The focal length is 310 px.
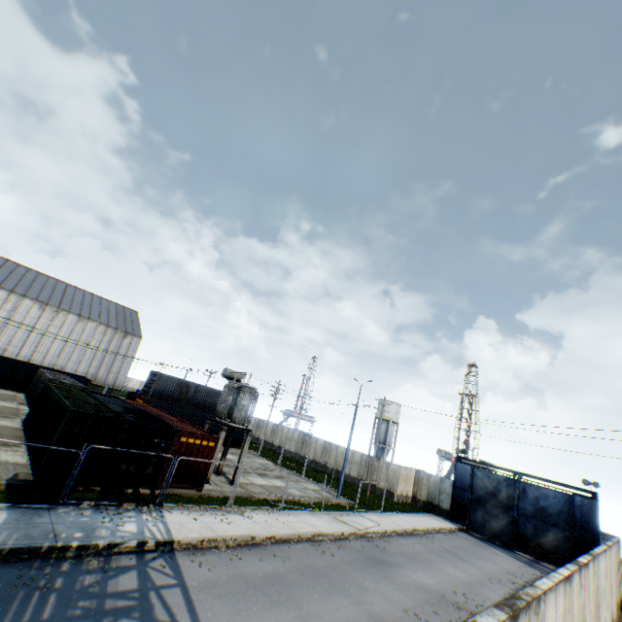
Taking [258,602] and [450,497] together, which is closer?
[258,602]

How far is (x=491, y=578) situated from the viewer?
1772 centimetres

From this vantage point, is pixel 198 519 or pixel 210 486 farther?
pixel 210 486

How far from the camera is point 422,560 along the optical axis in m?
17.5

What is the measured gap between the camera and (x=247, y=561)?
11836mm

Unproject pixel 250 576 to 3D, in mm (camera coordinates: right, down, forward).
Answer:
(-2112, 9241, 10812)

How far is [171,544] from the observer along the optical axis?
1138 centimetres

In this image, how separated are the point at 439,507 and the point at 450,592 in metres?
20.4

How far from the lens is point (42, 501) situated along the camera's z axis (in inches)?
456

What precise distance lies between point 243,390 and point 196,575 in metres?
12.7

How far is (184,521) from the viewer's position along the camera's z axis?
1324 centimetres

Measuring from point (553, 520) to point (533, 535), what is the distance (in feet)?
7.00

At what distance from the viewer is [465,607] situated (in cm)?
1312

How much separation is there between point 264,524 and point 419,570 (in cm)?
822

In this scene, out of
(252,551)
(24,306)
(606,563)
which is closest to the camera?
(252,551)

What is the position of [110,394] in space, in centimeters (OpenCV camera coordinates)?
(-3283, 1359, 5088)

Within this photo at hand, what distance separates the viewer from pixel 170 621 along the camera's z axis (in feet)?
25.5

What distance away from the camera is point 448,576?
53.0 feet

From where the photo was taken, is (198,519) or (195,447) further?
(195,447)

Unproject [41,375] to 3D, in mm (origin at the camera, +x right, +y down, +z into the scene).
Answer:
(-27316, 6546, 31500)

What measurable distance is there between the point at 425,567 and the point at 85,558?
16.0 metres

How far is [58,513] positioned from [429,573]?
55.2ft

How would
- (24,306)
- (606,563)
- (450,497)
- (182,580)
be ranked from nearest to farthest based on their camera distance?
(182,580) < (606,563) < (450,497) < (24,306)
